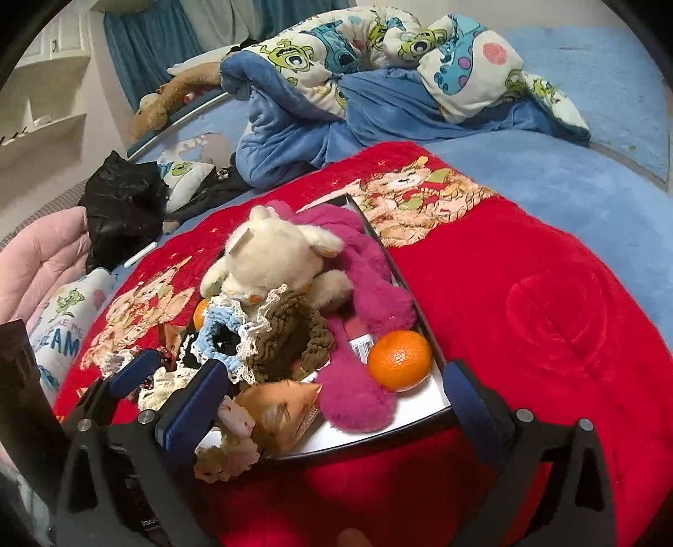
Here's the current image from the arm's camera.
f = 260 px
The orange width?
36mm.
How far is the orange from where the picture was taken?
132mm.
